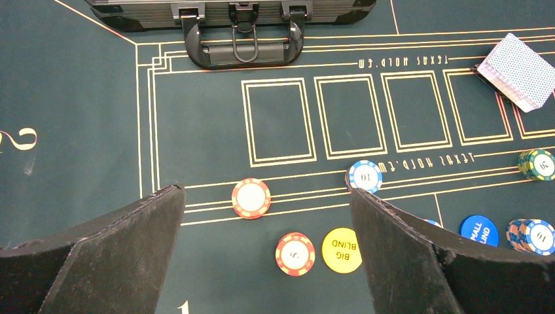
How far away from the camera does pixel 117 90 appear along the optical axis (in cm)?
32.5

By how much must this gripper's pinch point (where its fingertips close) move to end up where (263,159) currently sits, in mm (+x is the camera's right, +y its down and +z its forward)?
(-9, -18, 180)

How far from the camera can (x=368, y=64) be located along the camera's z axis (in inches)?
14.62

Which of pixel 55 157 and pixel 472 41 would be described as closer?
pixel 55 157

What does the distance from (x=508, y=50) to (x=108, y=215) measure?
1.576 ft

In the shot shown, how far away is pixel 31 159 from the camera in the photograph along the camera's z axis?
0.300m

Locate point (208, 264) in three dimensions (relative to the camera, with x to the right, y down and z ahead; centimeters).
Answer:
(-7.2, 11.1, 30.1)

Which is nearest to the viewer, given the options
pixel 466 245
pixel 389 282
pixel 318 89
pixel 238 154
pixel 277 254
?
pixel 466 245

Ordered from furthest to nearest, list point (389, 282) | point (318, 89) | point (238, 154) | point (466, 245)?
point (318, 89) → point (238, 154) → point (389, 282) → point (466, 245)

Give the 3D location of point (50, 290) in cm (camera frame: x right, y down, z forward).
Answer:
(-5.1, 2.9, 6.3)

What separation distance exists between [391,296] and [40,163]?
1.179 ft

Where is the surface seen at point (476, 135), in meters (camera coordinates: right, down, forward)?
(0.265, -0.033, 0.370)

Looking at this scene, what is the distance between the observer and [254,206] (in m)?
0.296

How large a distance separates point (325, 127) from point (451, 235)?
268 millimetres

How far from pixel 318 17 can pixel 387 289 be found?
339 millimetres

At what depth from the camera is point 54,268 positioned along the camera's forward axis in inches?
2.52

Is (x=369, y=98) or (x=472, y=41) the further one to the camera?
(x=472, y=41)

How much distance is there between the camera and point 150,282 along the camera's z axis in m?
0.112

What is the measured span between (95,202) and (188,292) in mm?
137

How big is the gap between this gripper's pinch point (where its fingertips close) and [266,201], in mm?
149

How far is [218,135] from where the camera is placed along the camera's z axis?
0.329 m

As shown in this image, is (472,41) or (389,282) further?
(472,41)

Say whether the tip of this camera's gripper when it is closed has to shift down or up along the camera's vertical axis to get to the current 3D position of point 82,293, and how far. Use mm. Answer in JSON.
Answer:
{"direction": "down", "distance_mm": 18}

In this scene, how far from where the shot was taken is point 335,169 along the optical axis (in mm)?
338

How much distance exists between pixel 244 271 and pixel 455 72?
37.9 cm

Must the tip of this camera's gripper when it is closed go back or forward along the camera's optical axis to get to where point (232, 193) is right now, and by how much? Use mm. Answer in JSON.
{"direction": "forward", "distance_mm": 168}

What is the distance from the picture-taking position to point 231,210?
31.4cm
